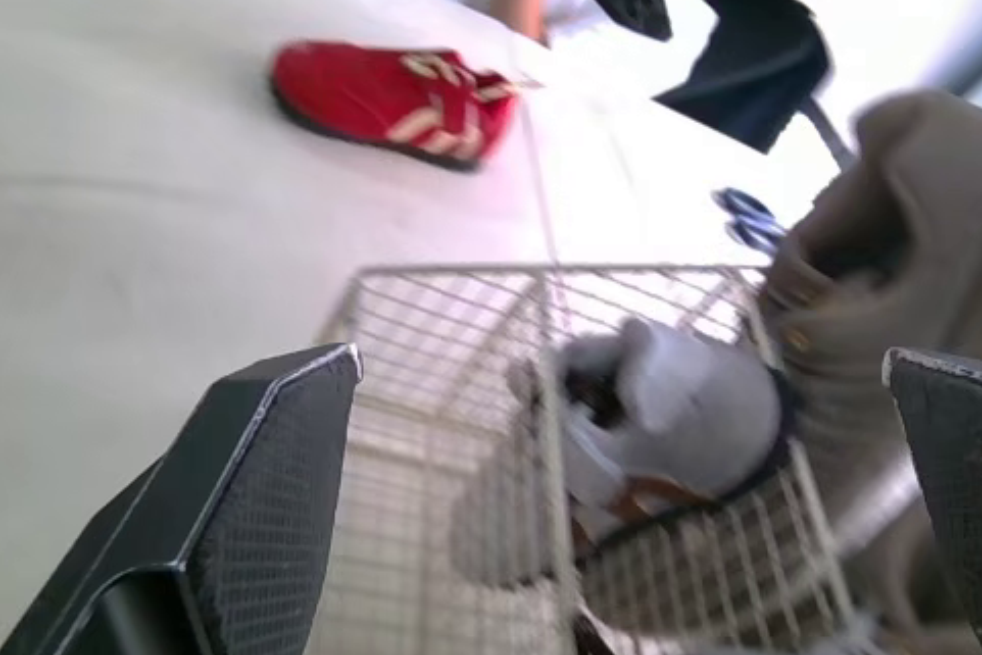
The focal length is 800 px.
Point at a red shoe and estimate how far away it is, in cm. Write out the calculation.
Pixel: (415, 103)
Endpoints: (273, 62), (506, 125)
Size in the image = sqrt((506 - 273)^2 + (125 - 62)^2) = 241 px
Actual size: about 15.2 cm
Depth = focal length * actual size / size in the image = 800 * 15.2 / 241 = 50.5 cm
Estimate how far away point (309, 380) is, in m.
0.085
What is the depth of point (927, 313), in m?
0.251
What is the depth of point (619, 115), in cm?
77.2
